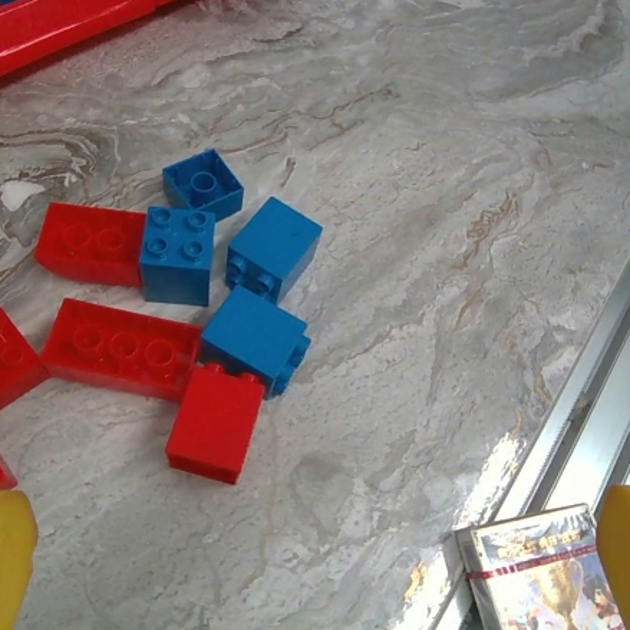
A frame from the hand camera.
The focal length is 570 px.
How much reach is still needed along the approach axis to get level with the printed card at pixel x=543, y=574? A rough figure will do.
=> ~0.10 metres
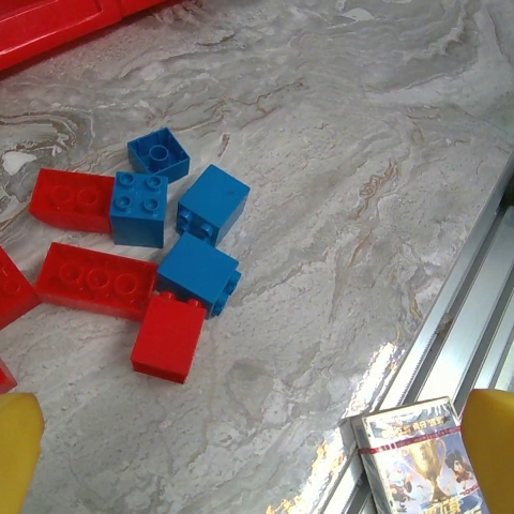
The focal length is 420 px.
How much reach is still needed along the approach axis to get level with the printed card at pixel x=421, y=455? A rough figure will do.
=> ~0.10 metres
